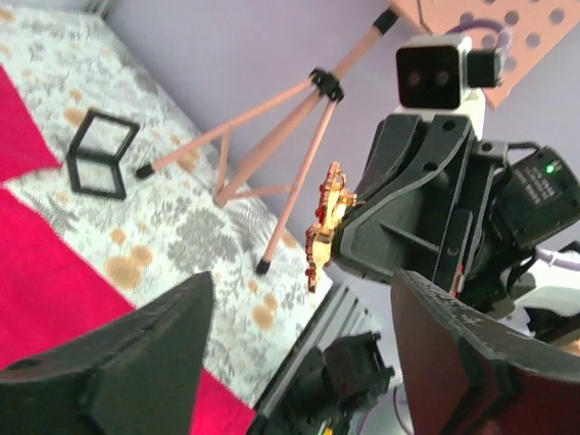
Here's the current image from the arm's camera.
The distance of the spot at (133,134) from the brooch at (327,221) is about 51.0 cm.
With the spot at (68,416) set to zero depth, the spot at (263,256) sits at 66.7 cm.
From the lens, the brooch at (327,221) is about 18.1 cm away.
The camera is separated from the spot at (133,134) by 62.0 cm.
The spot at (199,49) and the spot at (263,256) are 42.7 cm apart.
The distance separating the spot at (345,100) and the spot at (68,416) is roughly 77.1 cm.
